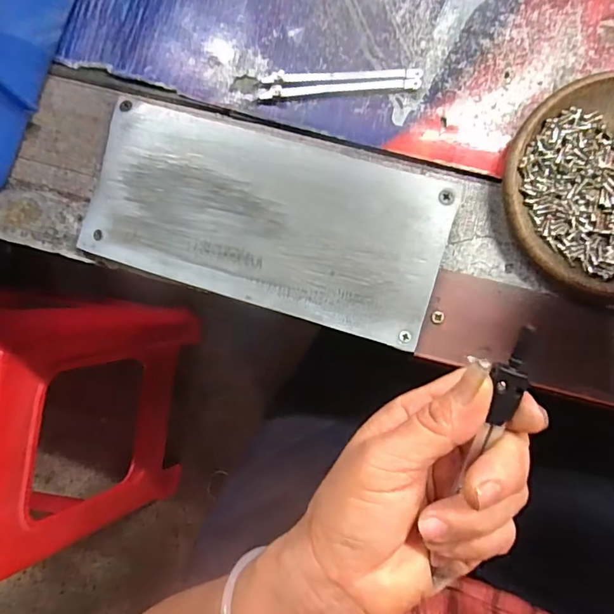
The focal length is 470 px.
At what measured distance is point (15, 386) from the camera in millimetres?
472

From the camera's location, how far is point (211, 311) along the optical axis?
0.86m

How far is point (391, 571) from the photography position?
0.663 ft

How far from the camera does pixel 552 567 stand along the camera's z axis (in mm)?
355

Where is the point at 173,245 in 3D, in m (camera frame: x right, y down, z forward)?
(-0.075, -0.034, 0.265)

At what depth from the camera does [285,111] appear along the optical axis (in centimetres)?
27.3

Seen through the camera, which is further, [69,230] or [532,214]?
[69,230]

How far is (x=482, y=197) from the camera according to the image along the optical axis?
0.867ft

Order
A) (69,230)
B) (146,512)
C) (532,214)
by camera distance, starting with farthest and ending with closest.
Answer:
1. (146,512)
2. (69,230)
3. (532,214)

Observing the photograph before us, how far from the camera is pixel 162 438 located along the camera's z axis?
0.79 metres

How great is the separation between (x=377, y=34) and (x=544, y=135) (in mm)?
111

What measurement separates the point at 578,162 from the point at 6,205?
32.3 centimetres

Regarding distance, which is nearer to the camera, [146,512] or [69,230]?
[69,230]

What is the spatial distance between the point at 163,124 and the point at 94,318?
0.40 meters

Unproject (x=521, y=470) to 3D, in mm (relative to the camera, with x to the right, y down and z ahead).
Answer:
(85, 65, 187)

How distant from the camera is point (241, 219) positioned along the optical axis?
0.26 meters

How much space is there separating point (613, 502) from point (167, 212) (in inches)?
14.35

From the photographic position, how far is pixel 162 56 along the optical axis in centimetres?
28.1

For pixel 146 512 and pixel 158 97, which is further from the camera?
pixel 146 512

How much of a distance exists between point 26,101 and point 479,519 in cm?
31.0

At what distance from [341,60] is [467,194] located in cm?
10.7

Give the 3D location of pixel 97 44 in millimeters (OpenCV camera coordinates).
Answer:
(-126, -158, 283)

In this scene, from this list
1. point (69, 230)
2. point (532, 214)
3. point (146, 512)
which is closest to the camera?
point (532, 214)
